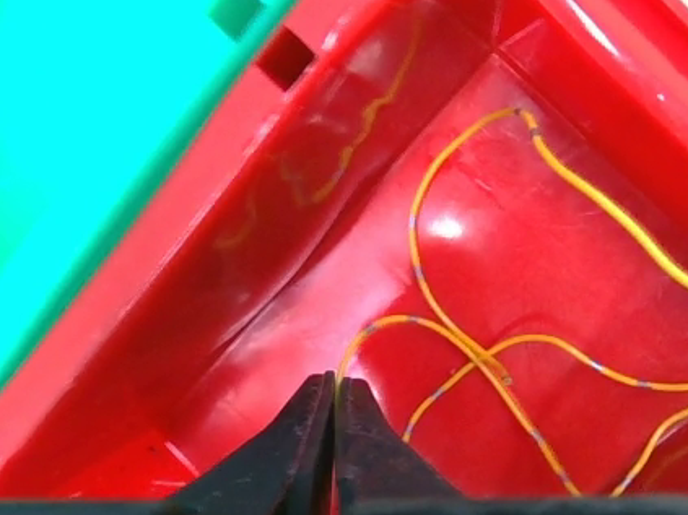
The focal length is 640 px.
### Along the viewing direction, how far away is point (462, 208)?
The depth is 16.4 cm.

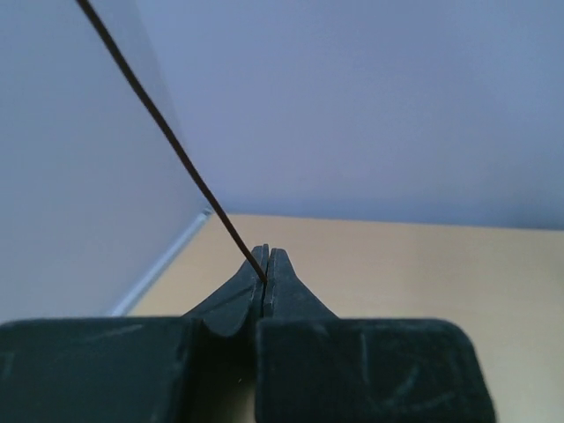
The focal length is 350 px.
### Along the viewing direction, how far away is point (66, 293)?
The depth is 53.5 cm.

